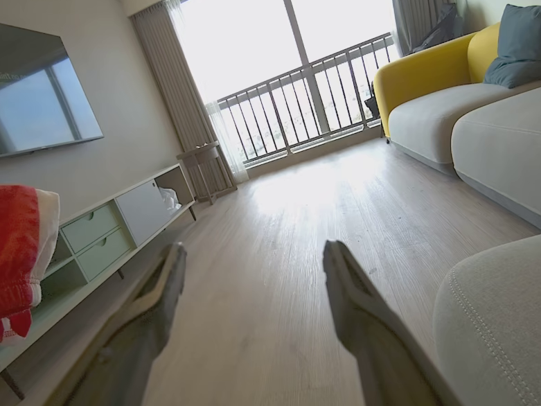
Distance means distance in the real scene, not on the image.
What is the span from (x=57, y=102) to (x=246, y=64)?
1.855 meters

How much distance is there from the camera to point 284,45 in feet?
10.329

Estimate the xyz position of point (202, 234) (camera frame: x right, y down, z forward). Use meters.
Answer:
(-0.443, 0.207, 2.222)

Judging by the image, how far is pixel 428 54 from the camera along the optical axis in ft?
7.236

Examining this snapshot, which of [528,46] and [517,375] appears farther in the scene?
[528,46]

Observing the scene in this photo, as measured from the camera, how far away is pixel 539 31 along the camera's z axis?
4.343ft

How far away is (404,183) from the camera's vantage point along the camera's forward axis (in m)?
1.801

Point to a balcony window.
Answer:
(294, 52)

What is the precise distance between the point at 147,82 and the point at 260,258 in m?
2.282

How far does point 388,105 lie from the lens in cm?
240.9

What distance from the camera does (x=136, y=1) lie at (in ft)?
9.665

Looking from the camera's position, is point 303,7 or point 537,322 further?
point 303,7

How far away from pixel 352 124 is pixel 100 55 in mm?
2235

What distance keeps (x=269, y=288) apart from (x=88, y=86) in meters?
1.935

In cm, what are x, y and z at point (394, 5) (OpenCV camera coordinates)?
(104.2, -165.6, 286.5)

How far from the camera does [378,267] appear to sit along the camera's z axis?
1.153 m

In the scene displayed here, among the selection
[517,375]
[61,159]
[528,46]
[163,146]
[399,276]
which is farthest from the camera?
[163,146]

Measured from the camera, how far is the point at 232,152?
3.372 m
